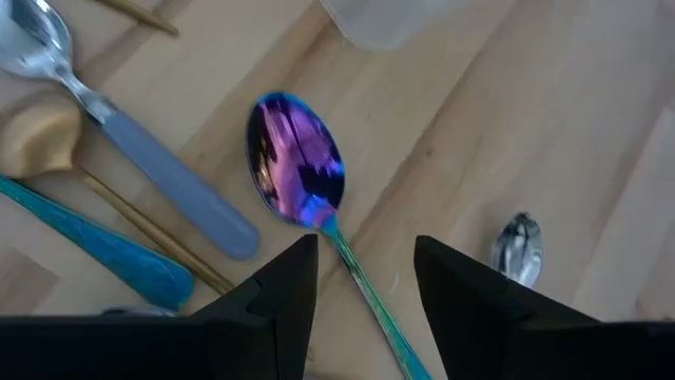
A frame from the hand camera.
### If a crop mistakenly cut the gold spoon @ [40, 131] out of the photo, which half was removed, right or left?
left

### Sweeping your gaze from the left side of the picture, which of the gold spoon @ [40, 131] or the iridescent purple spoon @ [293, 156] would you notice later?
the iridescent purple spoon

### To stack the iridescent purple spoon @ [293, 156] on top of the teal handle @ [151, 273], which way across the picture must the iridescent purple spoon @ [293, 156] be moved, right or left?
left

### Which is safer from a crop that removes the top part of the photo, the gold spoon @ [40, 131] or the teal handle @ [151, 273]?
the teal handle

